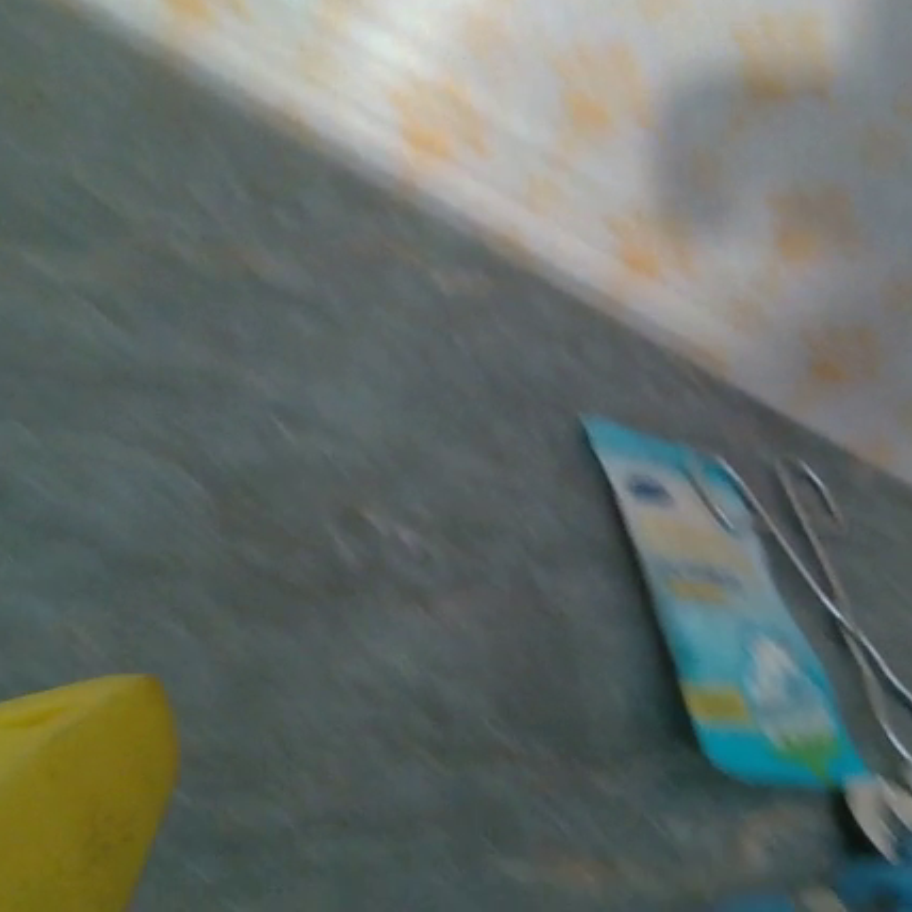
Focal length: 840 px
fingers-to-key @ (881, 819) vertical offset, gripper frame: down 211 mm
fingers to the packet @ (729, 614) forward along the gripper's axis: 200 mm
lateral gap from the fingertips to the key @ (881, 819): right 112 mm
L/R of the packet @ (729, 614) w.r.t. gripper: right
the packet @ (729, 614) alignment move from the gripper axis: right 56 mm, down 153 mm
